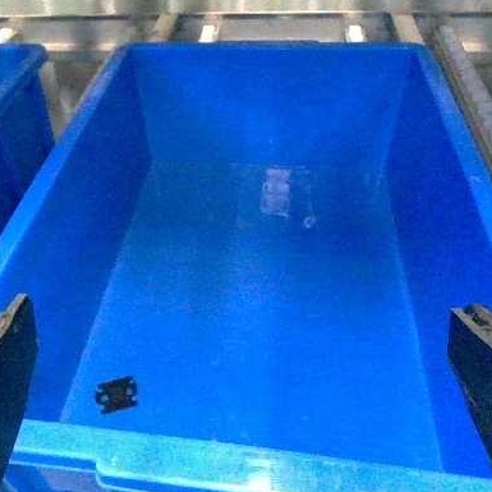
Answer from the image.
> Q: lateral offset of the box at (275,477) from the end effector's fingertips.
26 millimetres right, more or less.
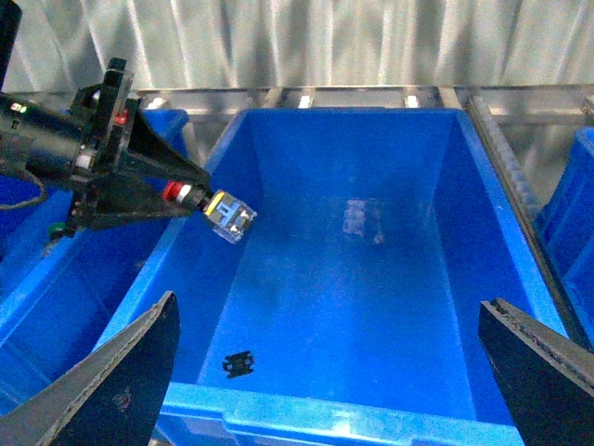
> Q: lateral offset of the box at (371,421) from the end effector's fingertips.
37 millimetres right, more or less.
